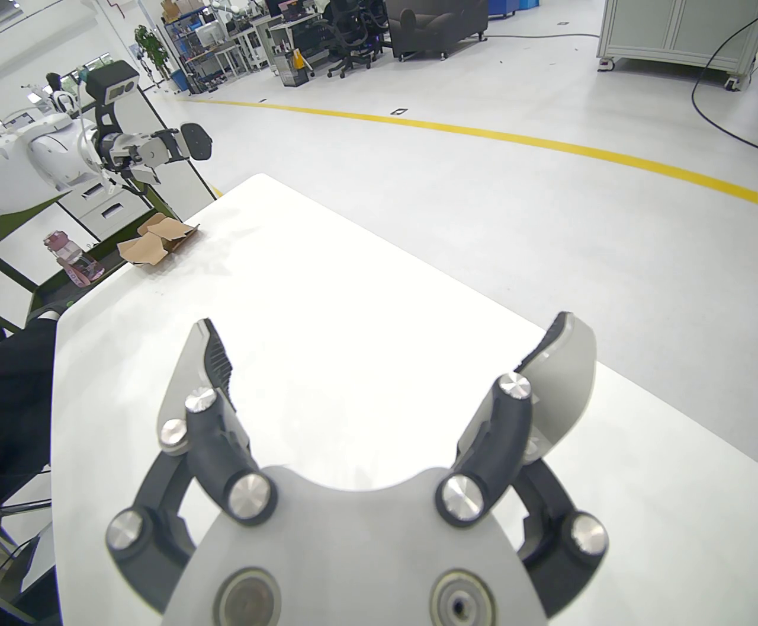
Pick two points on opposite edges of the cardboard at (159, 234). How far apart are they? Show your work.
Actual size ≈ 12.5 cm
Opposite edges: (129, 261), (177, 220)
Apparent size = √((177 − 129)² + (261 − 220)²) = 63 px
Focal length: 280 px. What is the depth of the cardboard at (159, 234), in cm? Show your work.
Depth = focal length × actual size ÷ apparent size = 280 × 12.5 ÷ 63 = 55.6 cm
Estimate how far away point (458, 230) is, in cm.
132.4
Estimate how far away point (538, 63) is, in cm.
235.1
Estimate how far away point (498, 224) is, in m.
1.28
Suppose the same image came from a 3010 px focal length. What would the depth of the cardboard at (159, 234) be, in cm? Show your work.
Depth = focal length × actual size ÷ apparent size = 3010 × 12.5 ÷ 63 = 597.2 cm
